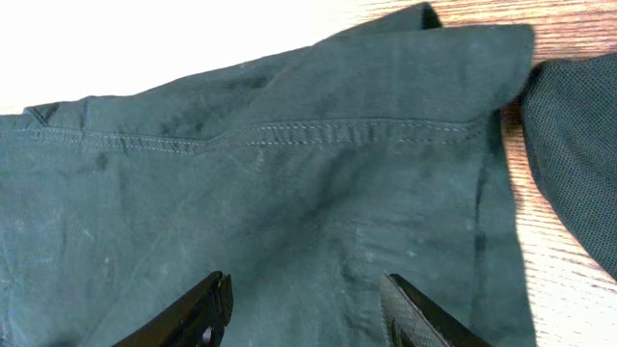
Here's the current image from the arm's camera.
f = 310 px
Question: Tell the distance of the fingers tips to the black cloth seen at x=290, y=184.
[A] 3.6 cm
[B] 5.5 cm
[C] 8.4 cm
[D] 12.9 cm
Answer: [C]

